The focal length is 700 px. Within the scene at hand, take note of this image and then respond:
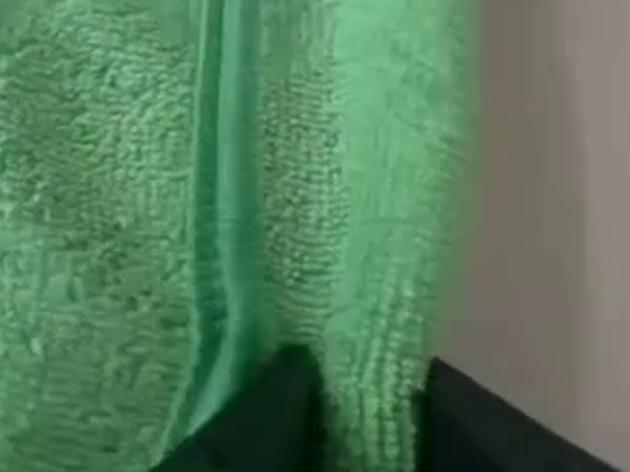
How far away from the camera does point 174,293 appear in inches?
3.92

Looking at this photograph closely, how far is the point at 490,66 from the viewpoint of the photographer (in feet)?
0.413

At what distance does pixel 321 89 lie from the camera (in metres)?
0.109

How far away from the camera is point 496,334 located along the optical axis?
0.112 meters

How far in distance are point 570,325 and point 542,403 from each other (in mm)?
14

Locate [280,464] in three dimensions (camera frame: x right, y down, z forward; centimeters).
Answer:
(-0.3, 2.3, 6.8)

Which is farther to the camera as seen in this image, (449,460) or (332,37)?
(332,37)

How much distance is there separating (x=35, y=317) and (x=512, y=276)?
0.074m

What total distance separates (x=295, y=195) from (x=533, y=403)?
5.0 centimetres

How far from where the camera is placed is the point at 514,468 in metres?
0.069

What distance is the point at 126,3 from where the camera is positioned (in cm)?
11.0

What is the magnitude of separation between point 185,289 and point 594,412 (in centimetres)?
6.9

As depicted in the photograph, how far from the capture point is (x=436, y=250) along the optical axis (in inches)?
3.89

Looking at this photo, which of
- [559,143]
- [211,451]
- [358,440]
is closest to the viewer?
[211,451]

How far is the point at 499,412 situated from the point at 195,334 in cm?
4.2

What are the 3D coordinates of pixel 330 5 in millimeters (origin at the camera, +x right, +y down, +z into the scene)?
(2, -36, 113)

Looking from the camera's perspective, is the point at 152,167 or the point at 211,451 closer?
the point at 211,451

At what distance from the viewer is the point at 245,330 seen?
9.9 centimetres

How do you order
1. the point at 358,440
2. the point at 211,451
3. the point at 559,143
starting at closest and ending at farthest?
the point at 211,451, the point at 358,440, the point at 559,143

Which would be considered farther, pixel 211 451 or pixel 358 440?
pixel 358 440

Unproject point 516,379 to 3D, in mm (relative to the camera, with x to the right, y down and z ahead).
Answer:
(32, 23, 111)

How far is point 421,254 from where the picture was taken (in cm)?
9.8

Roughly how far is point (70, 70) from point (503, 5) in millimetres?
77
